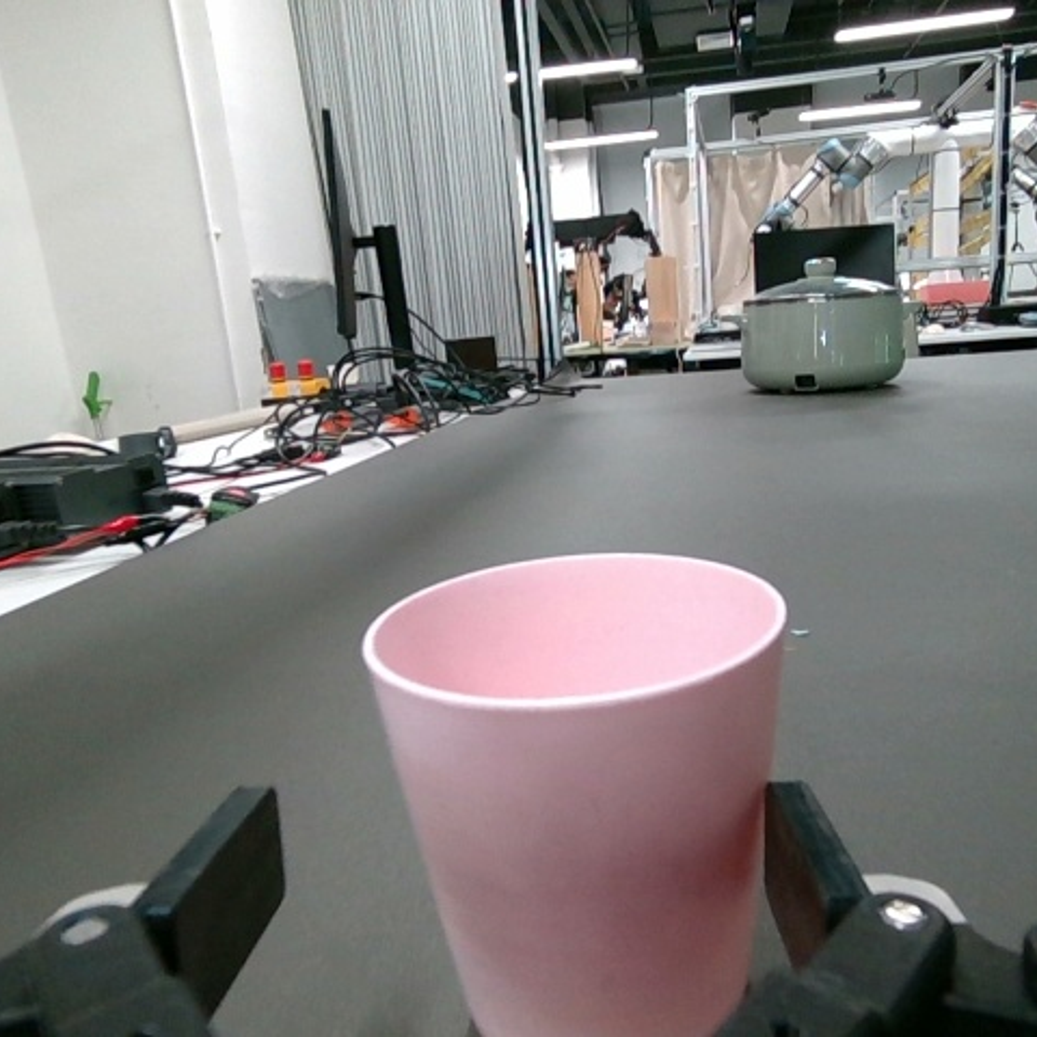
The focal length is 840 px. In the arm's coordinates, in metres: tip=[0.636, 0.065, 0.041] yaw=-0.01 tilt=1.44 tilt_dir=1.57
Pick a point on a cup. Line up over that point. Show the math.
Cup: pixel (577, 707)
Where the gripper would land: (549, 1002)
Gap right in the image: about 0.014 m
Gap up in the image: about -0.037 m (measured parallel to the ground, though from here the point appears above the landing spot)
Image right, in the arm's axes = (cos(yaw), sin(yaw)) = (cos(-0.01), sin(-0.01)) = (1.000, -0.010)
Image up, in the arm's axes = (-sin(yaw), cos(yaw)) = (0.010, 1.000)
Move = gap right * image right + gap up * image up = 0.014 * (1.000, -0.010) + (-0.037) * (0.010, 1.000) = (0.014, -0.037) m
New position = tip + move = (0.636, 0.065) + (0.014, -0.037) = (0.650, 0.028) m
Length of the move = sqrt(0.014^2 + (-0.037)^2) = 0.040 m
Lined up already (within 0.02 m)? 0.040 >= 0.02, so no
